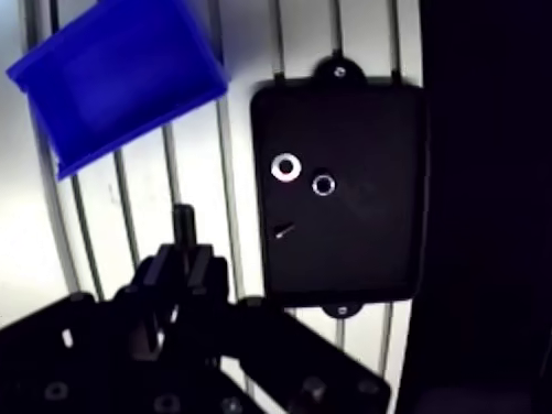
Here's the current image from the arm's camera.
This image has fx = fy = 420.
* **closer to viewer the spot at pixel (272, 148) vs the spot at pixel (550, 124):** spot at pixel (272, 148)
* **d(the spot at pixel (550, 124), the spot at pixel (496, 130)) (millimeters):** 249
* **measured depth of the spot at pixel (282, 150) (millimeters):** 356
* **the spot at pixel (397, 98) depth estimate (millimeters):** 335
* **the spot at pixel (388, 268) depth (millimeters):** 392
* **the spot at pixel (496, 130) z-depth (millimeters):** 1281
